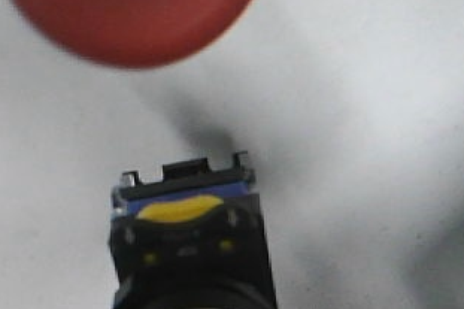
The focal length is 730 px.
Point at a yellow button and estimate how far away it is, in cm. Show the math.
Location: (181, 211)
Edges: (137, 217), (221, 203)
Size in the image = √((221 - 137)² + (217 - 203)²) = 85 px
Real size ≈ 1.5 cm
Depth = focal length · real size / size in the image = 730 · 1.5 / 85 = 12.9 cm
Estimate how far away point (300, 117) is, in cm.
18.8
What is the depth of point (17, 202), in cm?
18.6
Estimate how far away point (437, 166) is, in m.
0.197
